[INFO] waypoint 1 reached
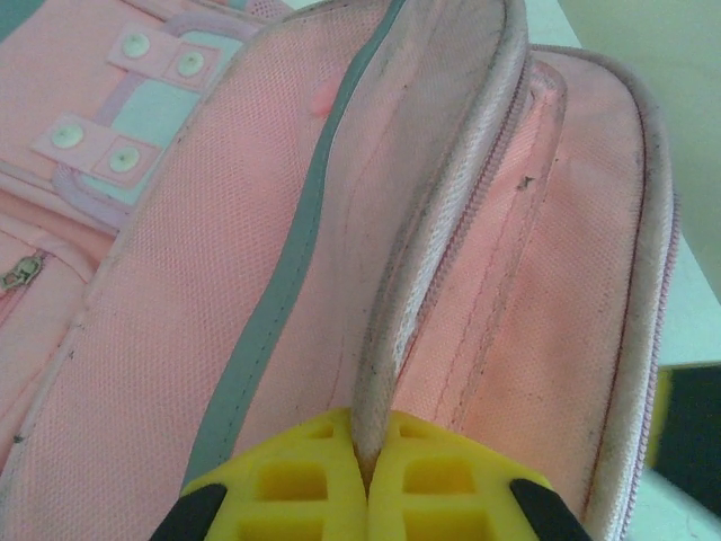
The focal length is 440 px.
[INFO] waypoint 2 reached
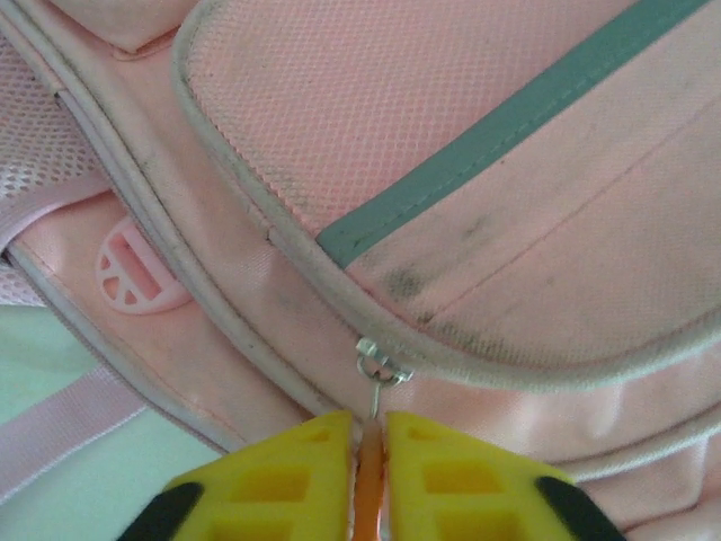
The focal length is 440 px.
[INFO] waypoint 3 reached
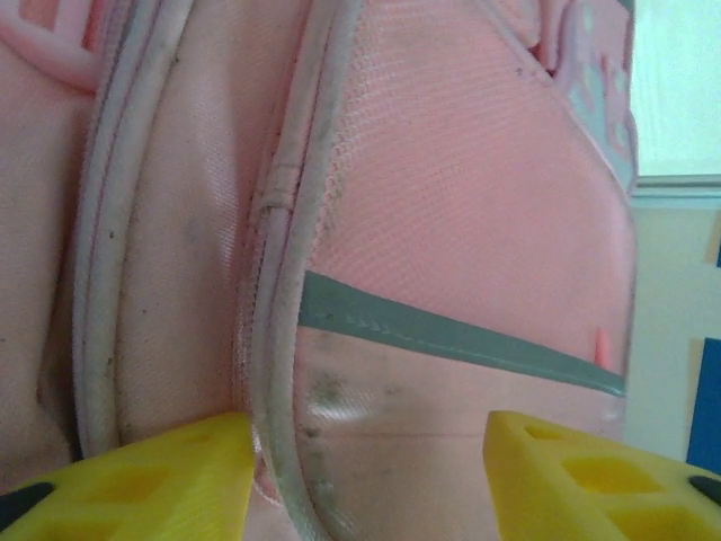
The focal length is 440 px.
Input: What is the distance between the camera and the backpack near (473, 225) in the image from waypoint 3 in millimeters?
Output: 126 millimeters.
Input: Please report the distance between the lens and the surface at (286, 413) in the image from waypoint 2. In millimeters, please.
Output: 118 millimeters.
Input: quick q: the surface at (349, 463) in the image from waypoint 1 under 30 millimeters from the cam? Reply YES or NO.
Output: NO.
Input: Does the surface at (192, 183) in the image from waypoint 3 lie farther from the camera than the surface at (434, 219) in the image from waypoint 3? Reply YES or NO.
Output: NO.
